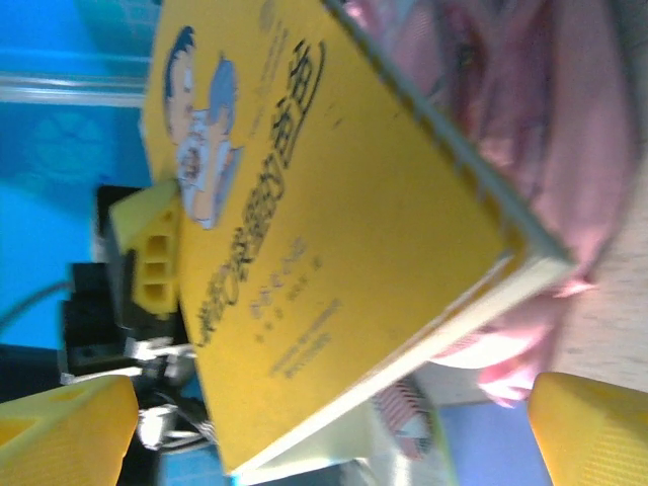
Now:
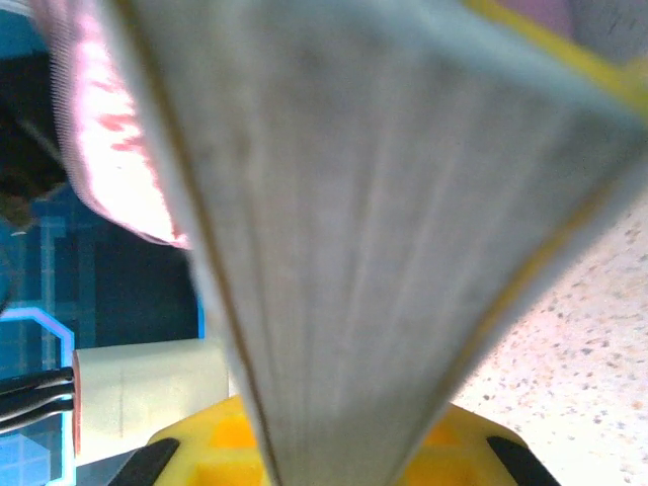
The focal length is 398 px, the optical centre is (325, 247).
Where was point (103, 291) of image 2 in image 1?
hidden
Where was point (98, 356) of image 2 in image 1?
hidden
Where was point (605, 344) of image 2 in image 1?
out of view
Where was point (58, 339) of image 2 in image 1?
hidden
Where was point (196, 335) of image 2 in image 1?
hidden
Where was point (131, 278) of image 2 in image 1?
hidden
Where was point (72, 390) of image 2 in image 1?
hidden
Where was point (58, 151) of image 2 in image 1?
hidden
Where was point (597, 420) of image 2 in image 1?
out of view
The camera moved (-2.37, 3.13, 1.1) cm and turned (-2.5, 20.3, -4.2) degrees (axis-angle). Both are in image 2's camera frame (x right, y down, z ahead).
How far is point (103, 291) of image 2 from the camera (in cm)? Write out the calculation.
Same point in image 1: hidden, so can't triangulate
Estimated depth ~ 68.0 cm
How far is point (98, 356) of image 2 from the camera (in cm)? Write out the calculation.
Same point in image 1: hidden, so can't triangulate
Estimated depth ~ 53.8 cm
